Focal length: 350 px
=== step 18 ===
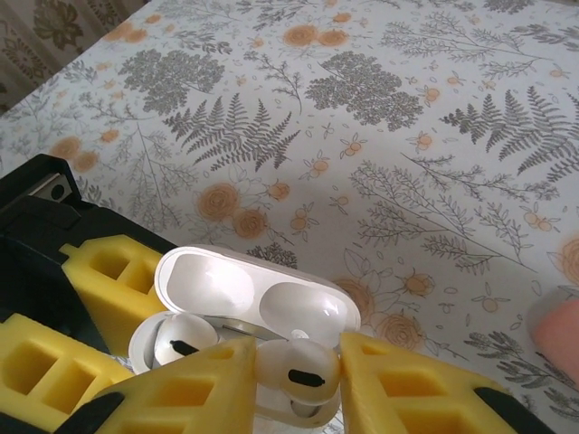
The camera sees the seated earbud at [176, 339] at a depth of 9 centimeters.
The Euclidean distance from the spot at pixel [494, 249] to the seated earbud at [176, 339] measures 24 centimeters.
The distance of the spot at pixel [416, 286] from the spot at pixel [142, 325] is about 20 centimeters.
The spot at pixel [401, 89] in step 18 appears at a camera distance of 35 centimeters.
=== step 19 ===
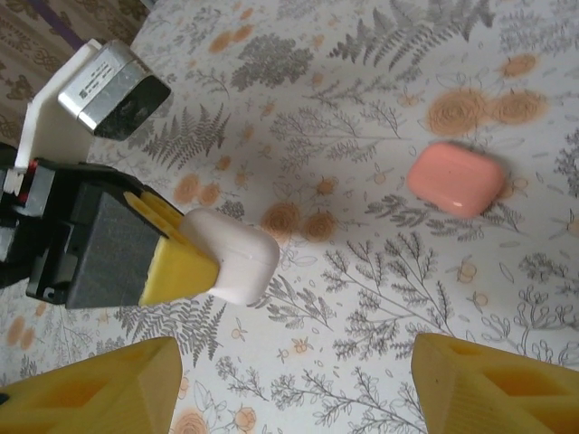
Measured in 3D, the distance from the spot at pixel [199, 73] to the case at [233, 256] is 40 centimeters.
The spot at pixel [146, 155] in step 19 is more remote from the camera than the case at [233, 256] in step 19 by 30 centimeters.
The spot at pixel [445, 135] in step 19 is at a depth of 28 centimeters.
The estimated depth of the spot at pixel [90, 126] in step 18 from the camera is 41 centimeters.
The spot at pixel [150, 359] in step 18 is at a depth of 10 centimeters.
